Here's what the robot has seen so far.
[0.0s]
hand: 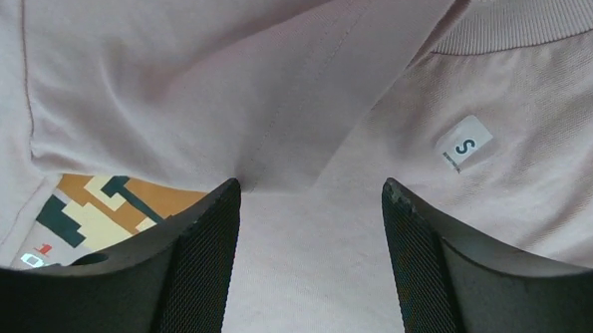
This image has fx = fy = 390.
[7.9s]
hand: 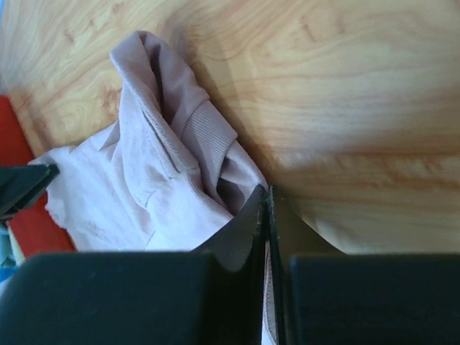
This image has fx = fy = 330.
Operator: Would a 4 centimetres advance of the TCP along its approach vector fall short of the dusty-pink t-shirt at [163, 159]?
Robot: No.
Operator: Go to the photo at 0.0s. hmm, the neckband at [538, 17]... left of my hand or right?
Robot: Right.
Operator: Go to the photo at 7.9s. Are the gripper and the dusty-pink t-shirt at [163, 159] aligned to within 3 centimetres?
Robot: No.
